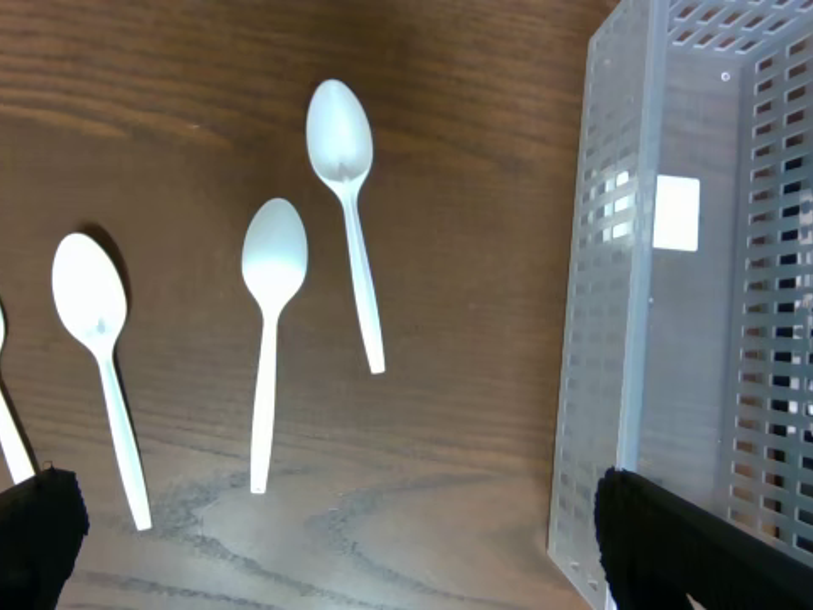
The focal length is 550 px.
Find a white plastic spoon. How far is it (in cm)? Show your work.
Pixel: (88, 293)
Opposite edges: (71, 234), (148, 503)
Size in the image = sqrt((148 - 71)^2 + (503 - 234)^2) = 280 px
Physical size: about 15.7 cm
Depth = focal length * physical size / size in the image = 550 * 15.7 / 280 = 30.8 cm
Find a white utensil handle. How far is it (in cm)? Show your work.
Pixel: (127, 451)
Opposite edges: (107, 358), (143, 529)
Size in the image = sqrt((143 - 107)^2 + (529 - 358)^2) = 175 px
Physical size: about 9.9 cm
Depth = focal length * physical size / size in the image = 550 * 9.9 / 175 = 31.1 cm
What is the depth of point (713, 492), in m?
0.328
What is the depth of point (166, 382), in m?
0.314
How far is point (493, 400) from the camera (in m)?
0.325
